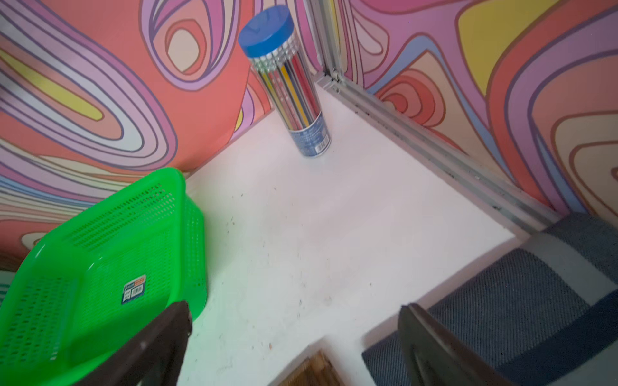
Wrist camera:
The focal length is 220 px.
the bright green basket located at (195,216) lateral displacement ... Left: 191 mm
